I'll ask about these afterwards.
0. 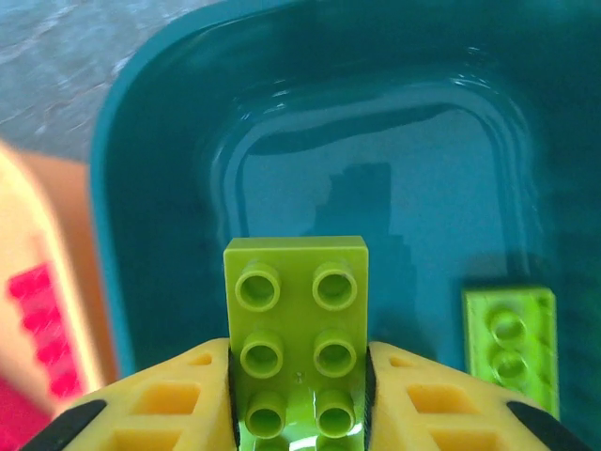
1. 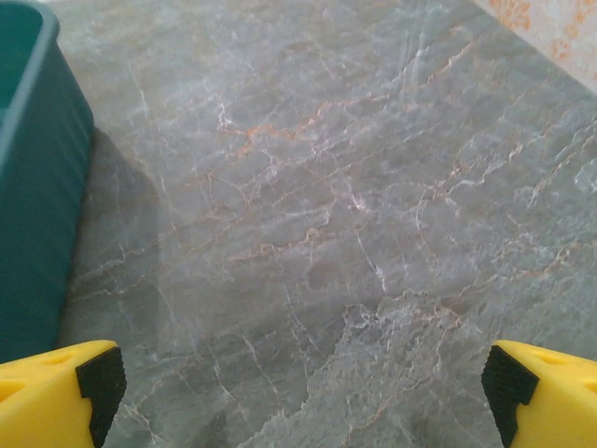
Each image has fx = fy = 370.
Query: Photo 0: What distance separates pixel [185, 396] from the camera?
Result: 7.0cm.
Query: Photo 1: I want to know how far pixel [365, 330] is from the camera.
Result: 14.7cm.
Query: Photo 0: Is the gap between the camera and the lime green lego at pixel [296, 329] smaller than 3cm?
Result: No.
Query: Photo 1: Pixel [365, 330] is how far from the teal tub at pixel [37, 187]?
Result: 14.3cm.
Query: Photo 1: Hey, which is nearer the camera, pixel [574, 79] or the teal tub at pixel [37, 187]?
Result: The teal tub at pixel [37, 187].
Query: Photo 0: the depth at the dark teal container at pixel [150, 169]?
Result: 12.6cm.
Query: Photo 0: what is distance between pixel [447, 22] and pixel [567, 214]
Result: 8.2cm.
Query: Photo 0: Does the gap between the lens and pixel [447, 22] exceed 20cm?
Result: No.
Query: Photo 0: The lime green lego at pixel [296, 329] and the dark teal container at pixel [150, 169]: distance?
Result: 8.0cm.
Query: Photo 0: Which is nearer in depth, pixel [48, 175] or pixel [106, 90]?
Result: Pixel [48, 175].
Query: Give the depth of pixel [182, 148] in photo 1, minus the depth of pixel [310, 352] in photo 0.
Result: 13.5cm.
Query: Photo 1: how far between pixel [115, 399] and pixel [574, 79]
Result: 29.7cm.
